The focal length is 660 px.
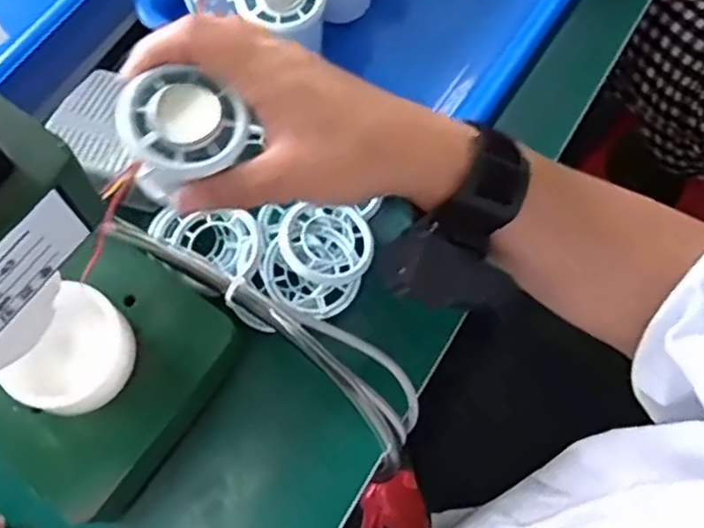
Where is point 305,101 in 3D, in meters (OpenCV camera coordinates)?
(-0.020, -0.071, 0.286)

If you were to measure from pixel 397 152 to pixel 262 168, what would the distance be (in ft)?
0.205

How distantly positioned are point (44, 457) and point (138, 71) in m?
0.195

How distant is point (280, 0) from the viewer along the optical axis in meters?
0.414

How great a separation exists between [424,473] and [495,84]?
377 millimetres

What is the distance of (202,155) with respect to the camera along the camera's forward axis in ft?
0.949

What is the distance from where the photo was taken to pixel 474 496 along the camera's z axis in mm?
624

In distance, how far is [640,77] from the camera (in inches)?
33.73

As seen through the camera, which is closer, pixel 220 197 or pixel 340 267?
pixel 220 197

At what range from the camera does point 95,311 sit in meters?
0.322

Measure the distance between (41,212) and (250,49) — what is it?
5.66 inches

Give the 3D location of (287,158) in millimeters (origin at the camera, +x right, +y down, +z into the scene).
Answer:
(-29, -47, 293)

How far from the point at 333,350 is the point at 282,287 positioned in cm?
5.1

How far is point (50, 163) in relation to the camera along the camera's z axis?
0.163 metres

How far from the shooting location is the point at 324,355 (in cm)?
35.5

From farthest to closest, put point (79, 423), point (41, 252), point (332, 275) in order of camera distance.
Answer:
point (332, 275), point (79, 423), point (41, 252)

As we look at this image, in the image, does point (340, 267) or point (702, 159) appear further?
point (702, 159)

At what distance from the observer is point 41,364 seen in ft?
1.062

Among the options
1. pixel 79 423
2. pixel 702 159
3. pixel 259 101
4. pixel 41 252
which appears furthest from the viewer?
pixel 702 159

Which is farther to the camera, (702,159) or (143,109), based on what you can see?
(702,159)

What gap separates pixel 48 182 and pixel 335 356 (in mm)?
226

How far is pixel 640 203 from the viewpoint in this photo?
1.236 ft

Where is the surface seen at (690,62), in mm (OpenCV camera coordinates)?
(398, -238, 792)
